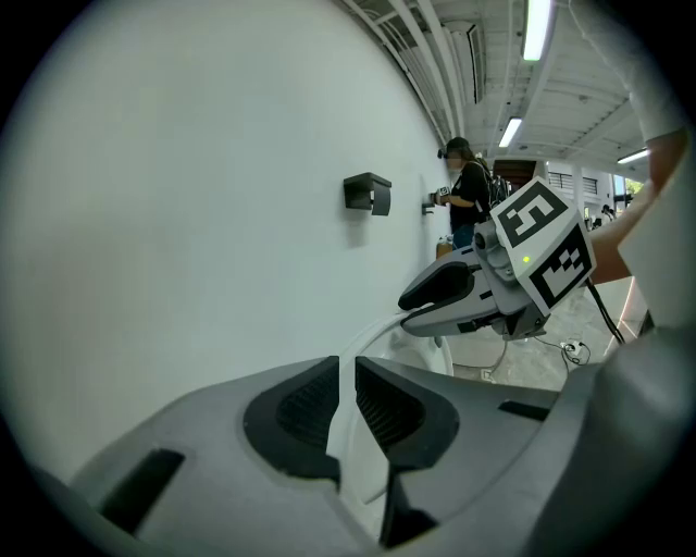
Along the camera's viewing axis, the person seen at (469, 202) is 97 centimeters out.
The z-distance from the camera to the point at (374, 181) is 47 centimeters.
Between the point at (352, 209) and the point at (238, 268), the one more in the foreground is the point at (238, 268).
Between the point at (243, 339) and the point at (459, 324), the one closer to the camera is the point at (459, 324).
